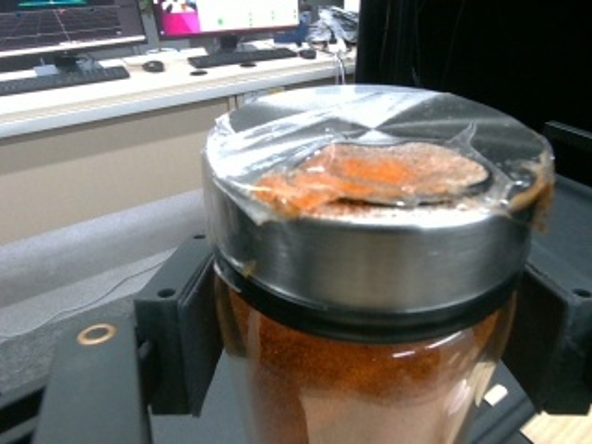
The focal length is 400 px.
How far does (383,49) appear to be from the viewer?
123.4 centimetres

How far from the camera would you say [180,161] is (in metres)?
1.576

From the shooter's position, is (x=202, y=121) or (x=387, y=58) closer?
(x=387, y=58)

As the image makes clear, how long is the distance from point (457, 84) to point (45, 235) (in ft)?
6.387

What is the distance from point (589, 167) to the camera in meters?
0.923

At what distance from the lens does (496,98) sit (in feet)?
3.603

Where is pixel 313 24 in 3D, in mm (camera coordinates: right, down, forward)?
(86, -944, 1910)

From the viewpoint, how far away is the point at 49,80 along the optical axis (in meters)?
1.509

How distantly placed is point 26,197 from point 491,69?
148.7 centimetres

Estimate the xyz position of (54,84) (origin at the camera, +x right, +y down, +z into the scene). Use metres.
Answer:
(-0.862, -0.494, 1.472)

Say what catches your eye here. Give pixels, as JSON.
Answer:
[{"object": "lid", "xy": [372, 198]}]

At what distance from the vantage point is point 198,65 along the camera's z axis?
161.9 centimetres

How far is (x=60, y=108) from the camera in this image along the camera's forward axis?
4.283 feet

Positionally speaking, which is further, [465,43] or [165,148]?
[165,148]

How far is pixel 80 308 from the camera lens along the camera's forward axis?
61.96 inches

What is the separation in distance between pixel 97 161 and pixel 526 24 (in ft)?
4.497

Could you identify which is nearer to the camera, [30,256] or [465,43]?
[465,43]

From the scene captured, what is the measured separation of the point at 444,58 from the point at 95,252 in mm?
1647
